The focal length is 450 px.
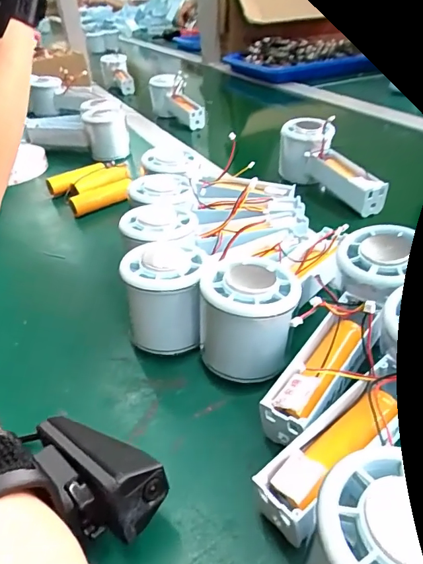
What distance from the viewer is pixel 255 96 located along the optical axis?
3.416 feet

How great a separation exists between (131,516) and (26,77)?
39.6cm

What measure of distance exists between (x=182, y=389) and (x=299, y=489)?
0.105 m

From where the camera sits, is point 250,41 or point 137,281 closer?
point 137,281

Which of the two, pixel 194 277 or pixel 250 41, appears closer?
pixel 194 277

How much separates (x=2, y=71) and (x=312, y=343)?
1.226 feet

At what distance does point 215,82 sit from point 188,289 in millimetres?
1027

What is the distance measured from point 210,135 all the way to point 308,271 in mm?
1064

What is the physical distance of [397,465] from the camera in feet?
0.533

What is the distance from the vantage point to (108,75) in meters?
1.032

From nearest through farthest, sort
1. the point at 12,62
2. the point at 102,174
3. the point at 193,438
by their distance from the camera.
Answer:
the point at 193,438 → the point at 12,62 → the point at 102,174

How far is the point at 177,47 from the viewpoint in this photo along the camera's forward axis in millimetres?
1560

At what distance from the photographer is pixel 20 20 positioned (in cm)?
42.1

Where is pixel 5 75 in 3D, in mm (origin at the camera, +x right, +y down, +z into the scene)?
(-190, -191, 415)

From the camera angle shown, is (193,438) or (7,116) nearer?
(193,438)

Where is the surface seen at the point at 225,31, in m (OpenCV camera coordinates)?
(0.040, -0.746, 1.334)

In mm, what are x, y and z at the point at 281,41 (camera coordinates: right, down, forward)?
(167, -577, 1074)

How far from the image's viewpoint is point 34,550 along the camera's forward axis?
0.142 m

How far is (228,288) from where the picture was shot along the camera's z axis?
0.814 feet

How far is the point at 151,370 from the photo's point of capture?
0.957 feet

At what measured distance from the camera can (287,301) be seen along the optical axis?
0.245 metres

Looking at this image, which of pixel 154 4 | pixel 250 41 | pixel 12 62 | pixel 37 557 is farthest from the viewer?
pixel 154 4

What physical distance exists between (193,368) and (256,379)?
0.151ft
